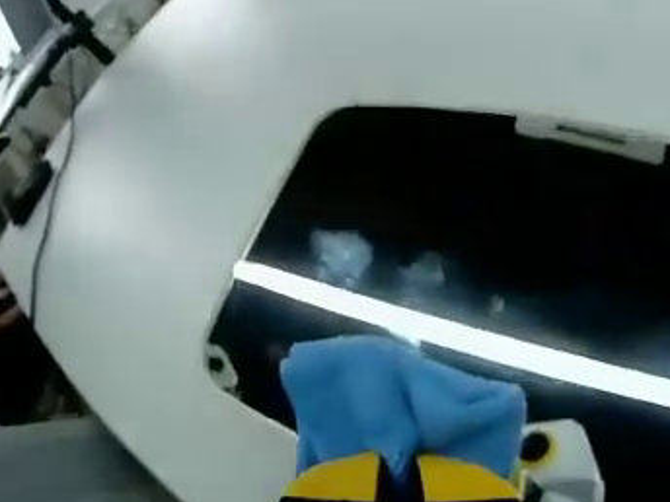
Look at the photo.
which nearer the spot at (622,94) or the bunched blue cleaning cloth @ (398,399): The bunched blue cleaning cloth @ (398,399)
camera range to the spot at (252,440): 15.8 cm
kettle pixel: No kettle visible
